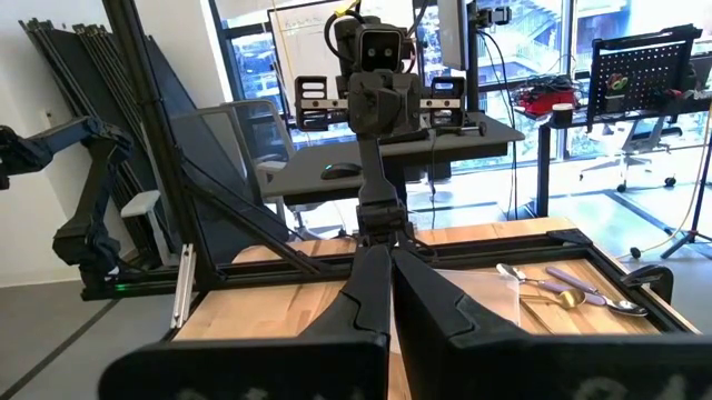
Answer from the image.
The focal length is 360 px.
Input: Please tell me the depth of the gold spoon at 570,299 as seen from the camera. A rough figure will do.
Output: 54 centimeters
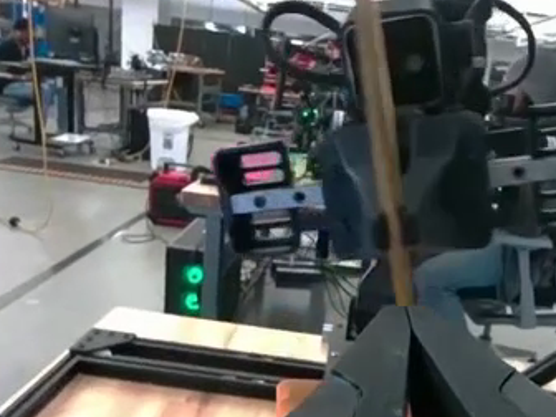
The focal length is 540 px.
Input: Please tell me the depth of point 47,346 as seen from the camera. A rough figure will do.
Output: 245 centimeters
